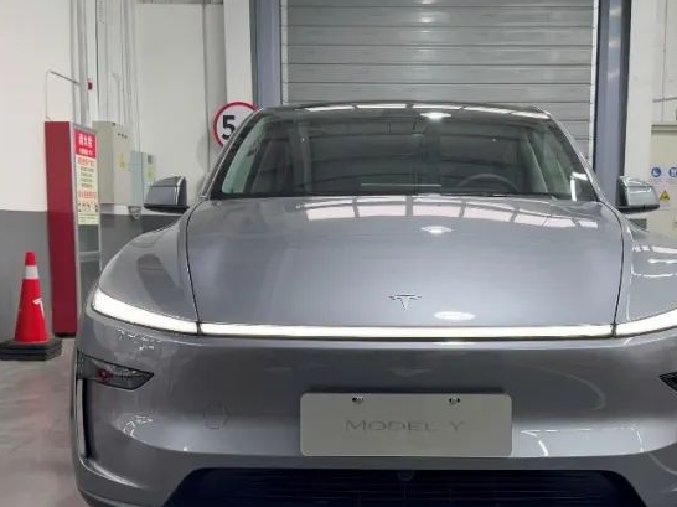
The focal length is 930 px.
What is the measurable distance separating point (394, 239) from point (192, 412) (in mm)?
635

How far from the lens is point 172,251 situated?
226 cm

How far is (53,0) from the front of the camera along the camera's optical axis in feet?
25.0

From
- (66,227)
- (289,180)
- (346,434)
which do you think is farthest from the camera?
(66,227)

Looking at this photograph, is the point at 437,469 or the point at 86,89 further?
the point at 86,89

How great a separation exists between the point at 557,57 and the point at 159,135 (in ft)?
14.5

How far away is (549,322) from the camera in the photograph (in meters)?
1.89

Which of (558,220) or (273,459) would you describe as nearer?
(273,459)

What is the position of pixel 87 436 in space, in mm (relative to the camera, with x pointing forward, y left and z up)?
(2012, 540, -396)

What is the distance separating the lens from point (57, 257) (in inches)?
287

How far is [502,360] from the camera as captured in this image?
183 centimetres

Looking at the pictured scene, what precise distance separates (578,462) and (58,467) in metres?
2.26

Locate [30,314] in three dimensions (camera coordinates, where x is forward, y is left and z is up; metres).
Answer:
(6.38, 2.08, -0.42)

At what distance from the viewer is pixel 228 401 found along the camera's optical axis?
186cm

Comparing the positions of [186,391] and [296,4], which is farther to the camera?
[296,4]

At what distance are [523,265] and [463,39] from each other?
8.21 m

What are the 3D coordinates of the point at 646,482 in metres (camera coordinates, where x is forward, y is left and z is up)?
(1.82, -0.62, -0.46)

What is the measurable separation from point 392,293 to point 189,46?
29.6 ft

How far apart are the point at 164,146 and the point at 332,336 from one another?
357 inches

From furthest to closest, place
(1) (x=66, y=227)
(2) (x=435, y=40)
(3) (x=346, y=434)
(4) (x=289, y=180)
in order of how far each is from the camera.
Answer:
(2) (x=435, y=40) → (1) (x=66, y=227) → (4) (x=289, y=180) → (3) (x=346, y=434)

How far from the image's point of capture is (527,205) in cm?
258

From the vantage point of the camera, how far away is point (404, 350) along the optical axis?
1835 mm

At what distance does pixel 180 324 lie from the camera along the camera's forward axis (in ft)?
6.38
